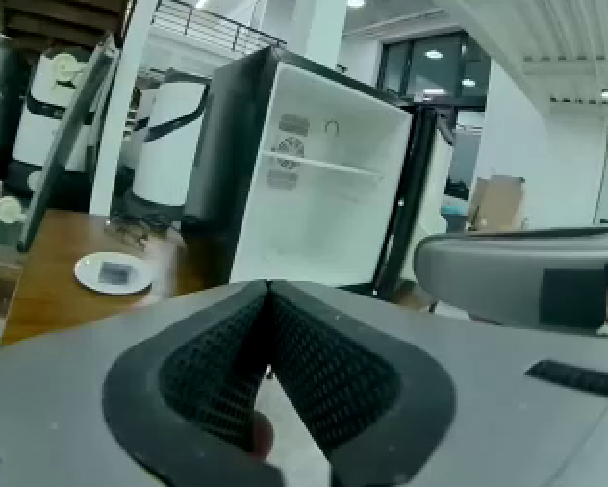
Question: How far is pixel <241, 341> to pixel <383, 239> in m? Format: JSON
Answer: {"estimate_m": 0.85}

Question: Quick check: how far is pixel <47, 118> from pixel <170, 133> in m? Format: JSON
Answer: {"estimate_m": 1.23}

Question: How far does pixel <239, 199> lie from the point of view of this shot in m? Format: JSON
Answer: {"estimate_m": 0.51}

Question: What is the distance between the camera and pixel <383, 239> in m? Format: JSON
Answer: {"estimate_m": 0.91}

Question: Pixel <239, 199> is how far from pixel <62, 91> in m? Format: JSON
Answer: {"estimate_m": 2.54}

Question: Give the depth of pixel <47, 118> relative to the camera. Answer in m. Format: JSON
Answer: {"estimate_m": 1.75}

